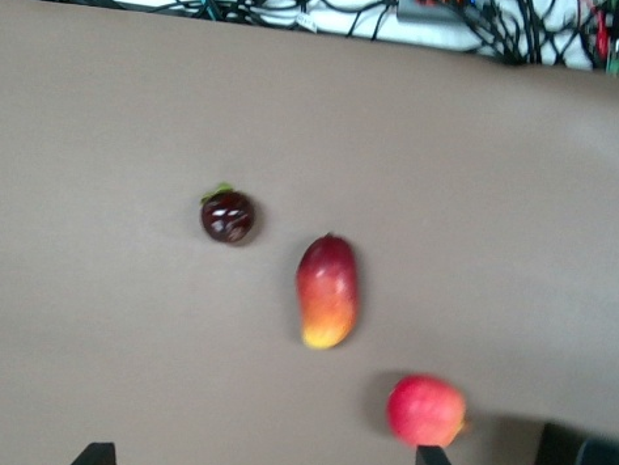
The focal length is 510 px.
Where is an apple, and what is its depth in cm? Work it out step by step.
Position in the image: (425, 408)
Edges: (386, 410), (465, 410)
Size in pixels = 465 - 386 = 79 px
Actual size ~ 7.9 cm
Depth = focal length * actual size / size in pixels = 510 * 7.9 / 79 = 51.0 cm
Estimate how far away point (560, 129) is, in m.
0.564
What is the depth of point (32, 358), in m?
0.615
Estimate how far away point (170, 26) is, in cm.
60.6
